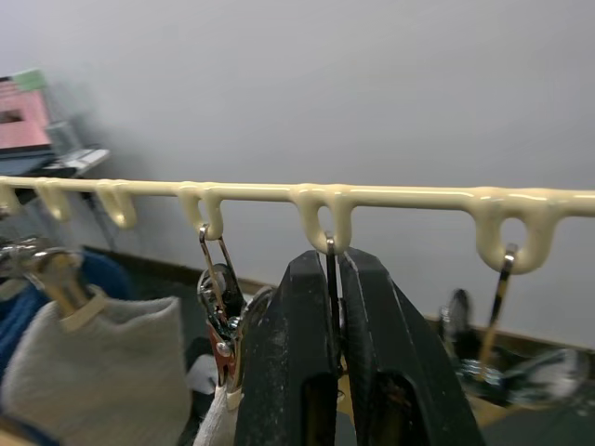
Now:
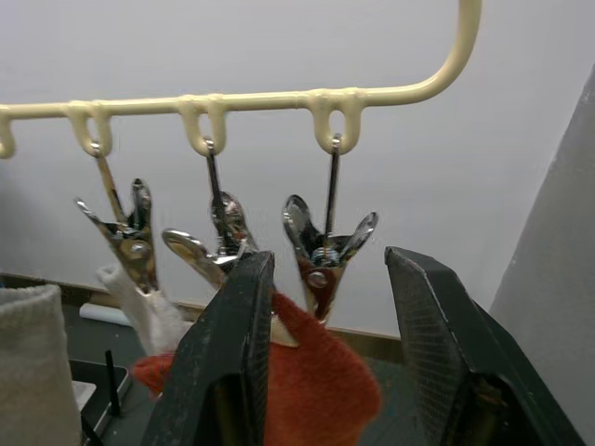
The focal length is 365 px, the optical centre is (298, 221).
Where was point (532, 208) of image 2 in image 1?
out of view
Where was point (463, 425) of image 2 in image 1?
on the gripper
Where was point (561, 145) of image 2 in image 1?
out of view
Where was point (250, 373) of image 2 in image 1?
on the gripper
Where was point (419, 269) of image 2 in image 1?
on the gripper
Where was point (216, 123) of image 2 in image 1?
moved
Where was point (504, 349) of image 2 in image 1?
on the gripper
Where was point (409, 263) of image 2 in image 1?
on the gripper
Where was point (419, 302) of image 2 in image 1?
on the gripper
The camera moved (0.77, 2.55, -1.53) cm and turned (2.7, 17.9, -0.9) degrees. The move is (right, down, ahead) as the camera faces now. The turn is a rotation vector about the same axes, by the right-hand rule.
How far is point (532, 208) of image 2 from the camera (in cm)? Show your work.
Same point in image 1: out of view, so can't triangulate
Depth ≈ 75.7 cm
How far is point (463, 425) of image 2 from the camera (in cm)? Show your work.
Same point in image 1: it moves with the camera, so can't triangulate
Depth ≈ 6.5 cm
